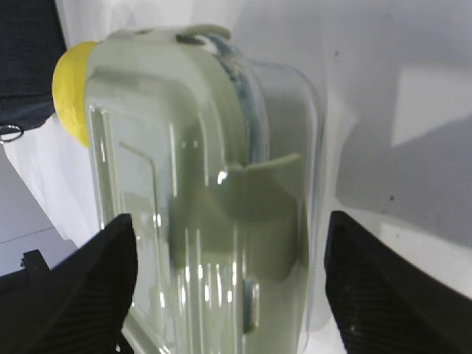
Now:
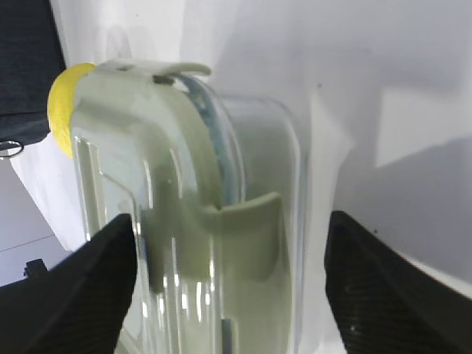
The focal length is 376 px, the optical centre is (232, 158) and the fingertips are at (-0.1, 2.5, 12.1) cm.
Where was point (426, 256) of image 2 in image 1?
[444, 233]
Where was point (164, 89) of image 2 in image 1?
[189, 47]
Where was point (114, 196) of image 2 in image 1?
[131, 166]
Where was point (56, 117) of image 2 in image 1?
[61, 95]
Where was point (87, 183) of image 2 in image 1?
[100, 154]
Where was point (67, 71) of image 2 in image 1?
[73, 49]
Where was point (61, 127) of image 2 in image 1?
[66, 105]
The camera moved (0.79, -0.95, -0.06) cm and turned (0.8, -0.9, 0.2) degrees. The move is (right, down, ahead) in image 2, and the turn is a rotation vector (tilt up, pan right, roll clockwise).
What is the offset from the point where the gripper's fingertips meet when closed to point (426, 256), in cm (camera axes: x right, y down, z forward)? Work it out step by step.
In image 1: (444, 233)
Lens distortion: small
Corrected for the turn = (444, 233) rotated by (-0.8, 0.9, -0.2) degrees = (453, 238)
Shift in x = 453 - 426 = 27 px
Pixels from centre = 453 - 232 = 221 px
Depth = (focal length · move right - pixels from centre · move ahead) / shift = (376 · 0.79 - 221 · (-0.06)) / 27 = (297.04 - (-13.26)) / 27 = 310.3 / 27 = 11.5 cm
Right of the camera = (x - centre x) · depth / focal length = (426 - 232) · 11.5 / 376 = 5.9 cm
Down from the camera = (y - centre y) · depth / focal length = (256 - 158) · 11.5 / 376 = 3.0 cm
Offset = (right, down, depth) - fingertips = (5.9, 3.0, 11.5) - (-0.1, 2.5, 12.1) = (6.0, 0.5, -0.6) cm
Between the fingers? no
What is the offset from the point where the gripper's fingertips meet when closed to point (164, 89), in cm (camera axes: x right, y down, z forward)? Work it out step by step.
In image 1: (189, 47)
Lens distortion: small
Corrected for the turn = (189, 47) rotated by (-0.8, 0.9, -0.2) degrees = (195, 53)
Shift in y = 53 - 89 = -36 px
Pixels from centre = 53 - 158 = -105 px
Depth = (focal length · move down - pixels from centre · move ahead) / shift = (376 · (-0.95) - (-105) · (-0.06)) / (-36) = (-357.2 - 6.3) / (-36) = -363.5 / (-36) = 10.1 cm
Right of the camera = (x - centre x) · depth / focal length = (164 - 232) · 10.1 / 376 = -1.8 cm
Down from the camera = (y - centre y) · depth / focal length = (89 - 158) · 10.1 / 376 = -1.9 cm
Offset = (right, down, depth) - fingertips = (-1.8, -1.9, 10.1) - (-0.1, 2.5, 12.1) = (-1.7, -4.4, -2.0) cm
Between the fingers? no
